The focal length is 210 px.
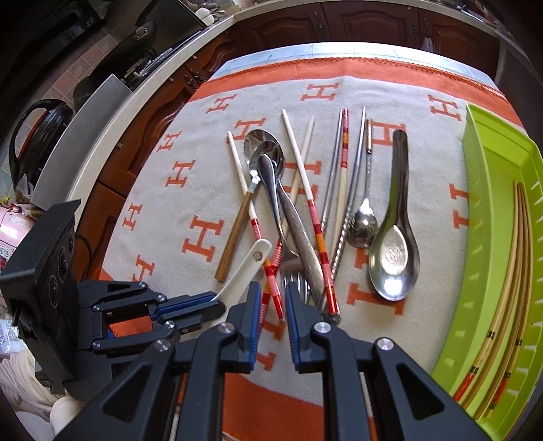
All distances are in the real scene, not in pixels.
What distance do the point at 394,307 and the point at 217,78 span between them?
53.2 cm

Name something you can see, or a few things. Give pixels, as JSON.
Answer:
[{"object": "green tray", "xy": [489, 189]}]

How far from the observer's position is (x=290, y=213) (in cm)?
17.7

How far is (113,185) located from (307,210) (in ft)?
1.402

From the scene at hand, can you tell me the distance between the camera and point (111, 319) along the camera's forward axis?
0.411 feet

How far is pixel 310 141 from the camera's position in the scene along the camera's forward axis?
0.204 meters

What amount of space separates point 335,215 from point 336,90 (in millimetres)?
189

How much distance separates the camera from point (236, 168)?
22.8 cm

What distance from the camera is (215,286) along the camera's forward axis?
18.5 centimetres

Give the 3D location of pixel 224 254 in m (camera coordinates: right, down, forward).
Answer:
(-0.043, 0.019, 0.183)

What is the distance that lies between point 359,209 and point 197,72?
0.645 meters

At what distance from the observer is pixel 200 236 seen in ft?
0.695

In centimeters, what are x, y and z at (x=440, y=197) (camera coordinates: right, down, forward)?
(14.8, -3.2, 13.7)

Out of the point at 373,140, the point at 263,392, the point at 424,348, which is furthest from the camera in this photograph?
the point at 373,140

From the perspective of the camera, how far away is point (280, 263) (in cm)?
16.9

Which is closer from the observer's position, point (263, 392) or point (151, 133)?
point (263, 392)

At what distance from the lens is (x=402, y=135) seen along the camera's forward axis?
0.121 meters

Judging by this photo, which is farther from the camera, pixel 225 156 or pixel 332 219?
pixel 225 156
